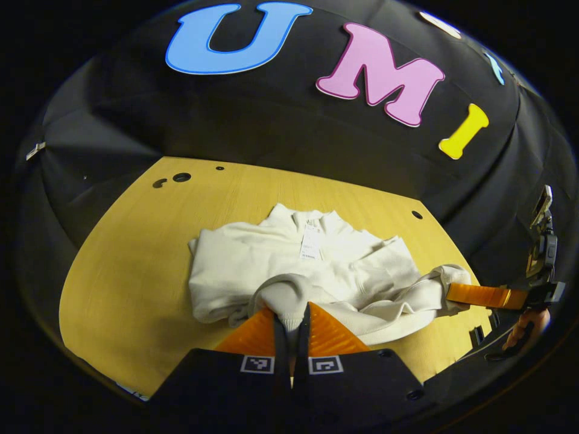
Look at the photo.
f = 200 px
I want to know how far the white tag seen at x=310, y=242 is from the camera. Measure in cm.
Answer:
about 37.7 centimetres
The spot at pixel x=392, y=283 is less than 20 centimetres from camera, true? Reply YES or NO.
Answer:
NO
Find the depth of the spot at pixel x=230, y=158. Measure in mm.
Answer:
about 540 millimetres
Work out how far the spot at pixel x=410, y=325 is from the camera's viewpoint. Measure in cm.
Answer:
about 13.8 centimetres
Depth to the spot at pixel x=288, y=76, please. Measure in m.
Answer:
about 0.313 metres
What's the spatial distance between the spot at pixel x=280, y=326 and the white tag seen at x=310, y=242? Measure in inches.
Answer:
about 11.3 inches
